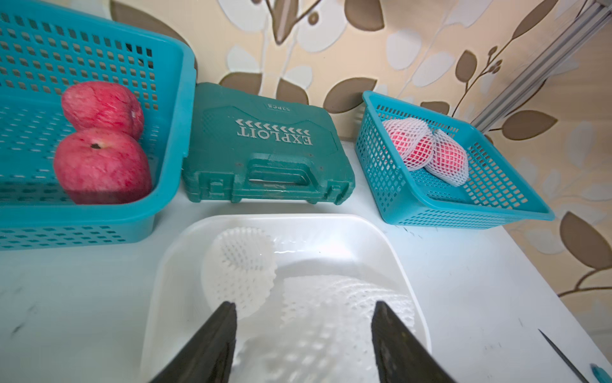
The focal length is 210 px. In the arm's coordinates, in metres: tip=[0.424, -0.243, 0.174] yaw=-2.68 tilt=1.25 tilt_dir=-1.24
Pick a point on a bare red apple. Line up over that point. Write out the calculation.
Bare red apple: at (98, 104)
Where the gripper would land: (244, 360)
Offset right in the picture: about -0.207 m
Offset up in the picture: about 0.193 m
Picture right, in the arm's axes = (cos(yaw), sin(yaw)) = (cos(-2.68), sin(-2.68)) = (-0.895, -0.445)
Picture up, in the arm's axes = (-sin(yaw), cos(yaw)) = (0.445, -0.895)
Move = offset right * picture right + offset up * picture up = -0.207 * (-0.895, -0.445) + 0.193 * (0.445, -0.895) = (0.271, -0.081) m
New position = tip + move = (0.424, -0.243) + (0.271, -0.081) = (0.695, -0.324) m
Distance to move = sqrt(0.271^2 + (-0.081)^2) = 0.283 m
Lined up before the move (within 0.02 m)? 0.283 >= 0.02, so no
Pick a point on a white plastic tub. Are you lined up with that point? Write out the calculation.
White plastic tub: at (324, 244)
Where the gripper would land: (244, 360)
Offset right in the picture: about 0.079 m
Offset up in the picture: about 0.119 m
Picture right, in the arm's axes = (cos(yaw), sin(yaw)) = (cos(-2.68), sin(-2.68)) = (-0.895, -0.445)
Picture up, in the arm's axes = (-sin(yaw), cos(yaw)) = (0.445, -0.895)
Move = offset right * picture right + offset up * picture up = 0.079 * (-0.895, -0.445) + 0.119 * (0.445, -0.895) = (-0.018, -0.142) m
New position = tip + move = (0.424, -0.243) + (-0.018, -0.142) = (0.406, -0.385) m
Distance to move = sqrt((-0.018)^2 + (-0.142)^2) = 0.143 m
Lined up (within 0.02 m)? 0.143 >= 0.02, so no
